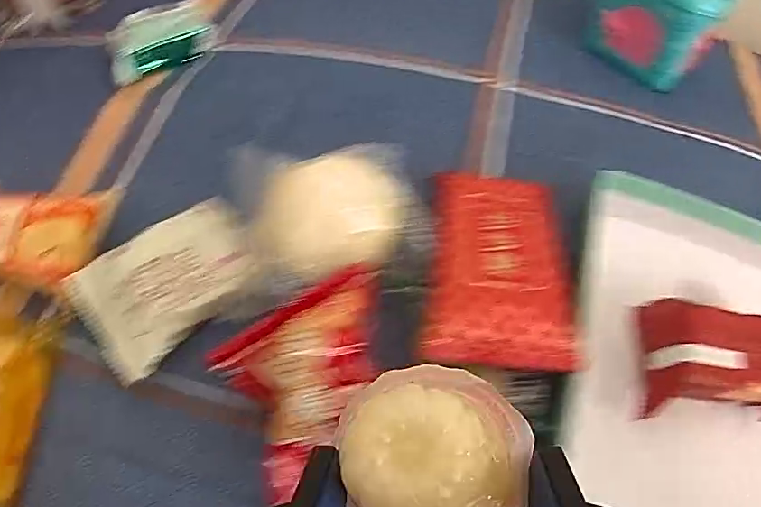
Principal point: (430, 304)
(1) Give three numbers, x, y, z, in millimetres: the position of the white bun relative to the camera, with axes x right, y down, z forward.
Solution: (-40, -42, 219)
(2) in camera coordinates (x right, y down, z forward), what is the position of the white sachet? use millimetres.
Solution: (-117, -13, 215)
